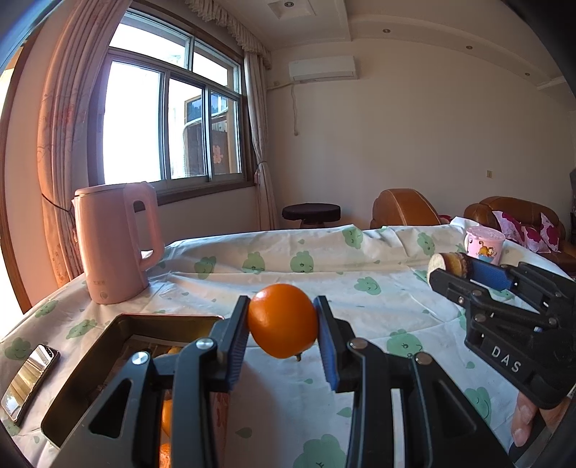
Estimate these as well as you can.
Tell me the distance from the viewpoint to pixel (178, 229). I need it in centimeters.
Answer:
138.7 centimeters.
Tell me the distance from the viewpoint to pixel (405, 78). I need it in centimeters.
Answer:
169.6 centimeters.
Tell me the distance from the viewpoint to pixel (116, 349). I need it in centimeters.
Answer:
18.9 centimeters.
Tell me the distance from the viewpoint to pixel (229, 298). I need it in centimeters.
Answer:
33.0 centimeters.
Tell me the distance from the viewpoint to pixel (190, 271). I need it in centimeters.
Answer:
40.4 centimeters.
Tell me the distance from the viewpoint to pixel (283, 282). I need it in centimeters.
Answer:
37.7 centimeters.
